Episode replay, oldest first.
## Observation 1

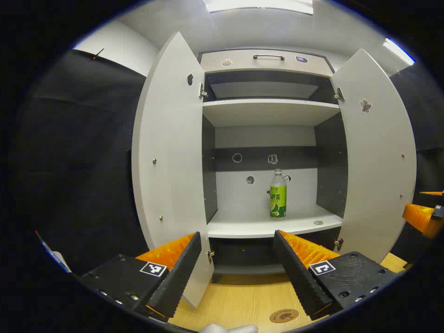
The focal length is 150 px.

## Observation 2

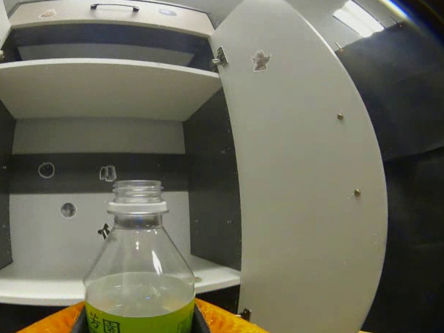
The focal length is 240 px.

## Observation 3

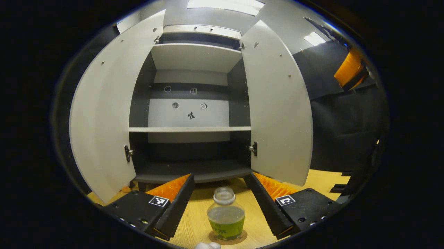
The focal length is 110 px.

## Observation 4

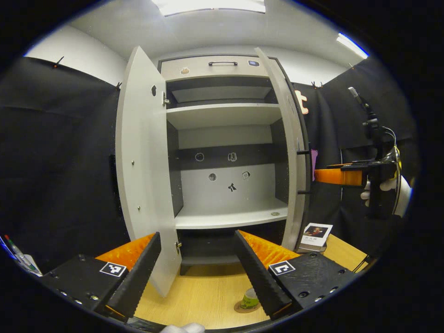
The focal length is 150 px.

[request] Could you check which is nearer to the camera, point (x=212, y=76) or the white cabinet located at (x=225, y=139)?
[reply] point (x=212, y=76)
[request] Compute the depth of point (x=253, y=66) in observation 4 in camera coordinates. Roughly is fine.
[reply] 18 in
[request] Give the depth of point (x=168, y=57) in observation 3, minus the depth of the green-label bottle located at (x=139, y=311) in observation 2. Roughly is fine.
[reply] 14 in
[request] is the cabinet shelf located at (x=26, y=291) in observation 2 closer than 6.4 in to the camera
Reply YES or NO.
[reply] NO
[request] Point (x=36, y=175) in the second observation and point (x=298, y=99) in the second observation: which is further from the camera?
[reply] point (x=36, y=175) in the second observation
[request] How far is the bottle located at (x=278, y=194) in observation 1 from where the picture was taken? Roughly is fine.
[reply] 19 in
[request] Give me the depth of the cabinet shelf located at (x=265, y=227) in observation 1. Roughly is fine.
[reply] 17 in
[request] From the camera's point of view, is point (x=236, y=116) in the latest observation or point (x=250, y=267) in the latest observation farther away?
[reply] point (x=236, y=116) in the latest observation
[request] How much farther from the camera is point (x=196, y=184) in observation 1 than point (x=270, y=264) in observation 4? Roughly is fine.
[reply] 12 in
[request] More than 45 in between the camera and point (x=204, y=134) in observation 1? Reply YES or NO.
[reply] NO
